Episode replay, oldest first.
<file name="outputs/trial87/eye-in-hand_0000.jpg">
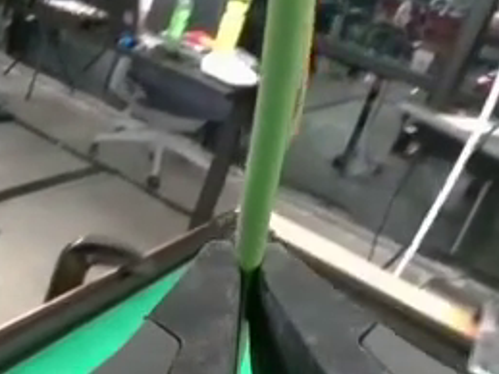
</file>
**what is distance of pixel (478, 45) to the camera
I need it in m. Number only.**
1.2

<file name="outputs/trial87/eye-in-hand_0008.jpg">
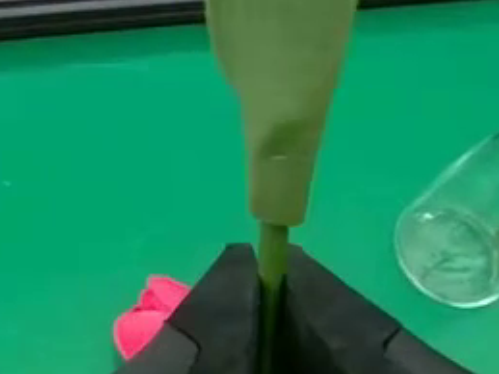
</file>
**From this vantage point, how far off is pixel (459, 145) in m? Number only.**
0.4

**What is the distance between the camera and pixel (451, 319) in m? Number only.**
0.3

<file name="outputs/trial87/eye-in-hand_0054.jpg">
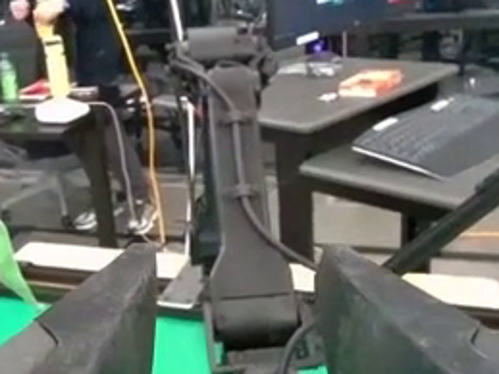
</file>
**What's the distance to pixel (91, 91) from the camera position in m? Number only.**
2.5

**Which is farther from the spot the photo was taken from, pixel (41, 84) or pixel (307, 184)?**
pixel (41, 84)

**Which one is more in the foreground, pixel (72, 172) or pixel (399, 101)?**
pixel (399, 101)

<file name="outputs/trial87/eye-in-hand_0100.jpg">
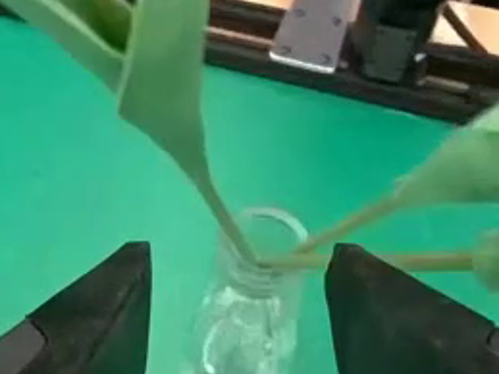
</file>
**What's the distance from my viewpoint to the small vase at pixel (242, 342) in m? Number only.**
0.3

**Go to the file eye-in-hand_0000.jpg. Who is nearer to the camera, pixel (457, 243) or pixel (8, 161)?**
pixel (8, 161)

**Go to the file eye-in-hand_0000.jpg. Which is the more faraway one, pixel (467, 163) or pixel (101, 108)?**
pixel (101, 108)

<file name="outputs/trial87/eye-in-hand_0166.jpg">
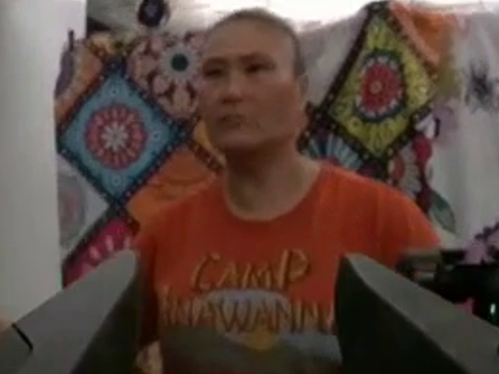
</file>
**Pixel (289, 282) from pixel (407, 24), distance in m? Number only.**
1.1

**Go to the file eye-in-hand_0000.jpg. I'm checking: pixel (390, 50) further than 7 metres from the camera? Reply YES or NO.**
NO

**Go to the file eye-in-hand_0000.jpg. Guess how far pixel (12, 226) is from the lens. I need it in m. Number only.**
2.2

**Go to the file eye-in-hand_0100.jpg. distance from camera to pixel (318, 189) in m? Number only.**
0.4

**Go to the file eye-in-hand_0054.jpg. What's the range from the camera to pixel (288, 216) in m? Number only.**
1.3

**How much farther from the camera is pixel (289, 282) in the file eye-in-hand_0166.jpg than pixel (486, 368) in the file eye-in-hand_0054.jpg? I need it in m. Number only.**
0.8

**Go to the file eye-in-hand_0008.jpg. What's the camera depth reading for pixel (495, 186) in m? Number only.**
0.3

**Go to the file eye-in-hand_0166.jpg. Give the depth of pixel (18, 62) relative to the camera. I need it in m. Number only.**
3.2

